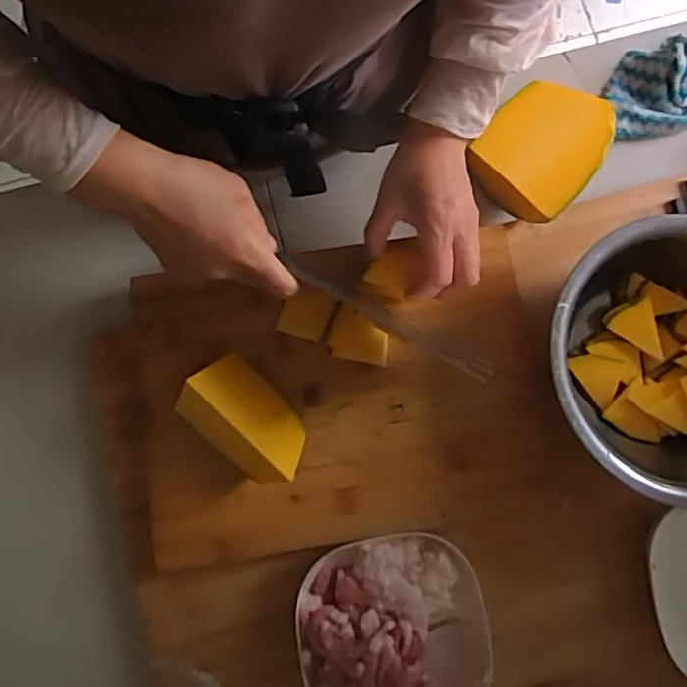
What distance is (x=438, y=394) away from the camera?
525 mm

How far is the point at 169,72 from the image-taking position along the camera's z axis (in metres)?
0.317

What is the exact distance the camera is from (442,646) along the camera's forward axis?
1.738 feet

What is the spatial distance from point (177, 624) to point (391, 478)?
204mm

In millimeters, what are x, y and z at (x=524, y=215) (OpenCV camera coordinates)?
(162, -118, 534)

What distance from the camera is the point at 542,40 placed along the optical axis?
0.410 m

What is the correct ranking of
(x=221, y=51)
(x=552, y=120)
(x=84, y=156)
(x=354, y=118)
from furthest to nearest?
1. (x=552, y=120)
2. (x=354, y=118)
3. (x=84, y=156)
4. (x=221, y=51)

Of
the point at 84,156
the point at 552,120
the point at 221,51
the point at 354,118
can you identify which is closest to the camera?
the point at 221,51

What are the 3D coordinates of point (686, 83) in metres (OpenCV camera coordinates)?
(0.324, -0.247, 0.540)

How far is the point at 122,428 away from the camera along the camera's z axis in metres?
0.532

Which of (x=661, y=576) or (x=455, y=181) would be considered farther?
(x=661, y=576)

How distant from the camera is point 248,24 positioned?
0.254 metres

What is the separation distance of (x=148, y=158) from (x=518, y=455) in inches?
14.73

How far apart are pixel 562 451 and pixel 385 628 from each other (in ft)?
0.641

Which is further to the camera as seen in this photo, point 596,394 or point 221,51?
point 596,394

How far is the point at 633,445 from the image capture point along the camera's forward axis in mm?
530

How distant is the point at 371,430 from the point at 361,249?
5.93 inches

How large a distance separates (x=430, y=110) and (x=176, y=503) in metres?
0.365

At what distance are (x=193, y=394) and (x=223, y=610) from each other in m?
0.184

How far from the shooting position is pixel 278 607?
535mm

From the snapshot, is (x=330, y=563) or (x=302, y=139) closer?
(x=302, y=139)

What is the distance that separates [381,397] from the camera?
526mm

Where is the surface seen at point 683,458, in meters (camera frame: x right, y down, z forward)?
(0.281, 0.088, 0.533)
